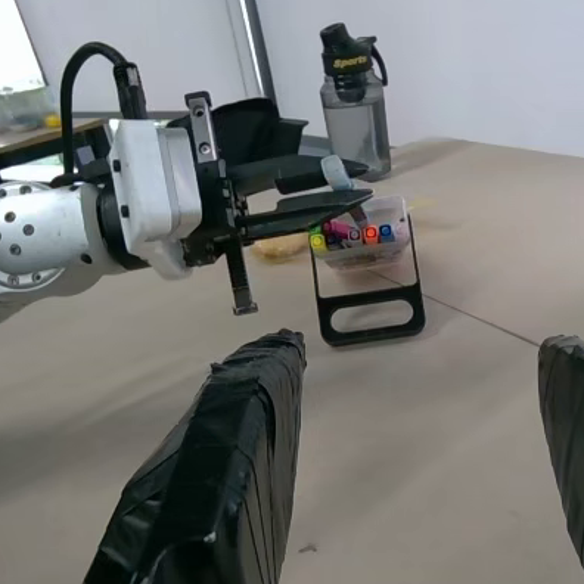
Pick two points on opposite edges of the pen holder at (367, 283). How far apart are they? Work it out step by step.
Physical size ≈ 8.6 cm
Opposite edges: (358, 220), (375, 339)
Size in pixels = √((375 - 358)² + (339 - 220)²) = 120 px
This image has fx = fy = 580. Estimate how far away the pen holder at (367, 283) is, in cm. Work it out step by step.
Distance = focal length × physical size / size in pixels = 580 × 8.6 / 120 = 41.6 cm
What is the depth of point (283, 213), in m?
0.31
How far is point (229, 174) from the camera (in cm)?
30.5
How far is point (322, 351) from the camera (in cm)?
42.1
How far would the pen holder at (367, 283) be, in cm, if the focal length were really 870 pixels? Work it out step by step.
Distance = focal length × physical size / size in pixels = 870 × 8.6 / 120 = 62.4 cm
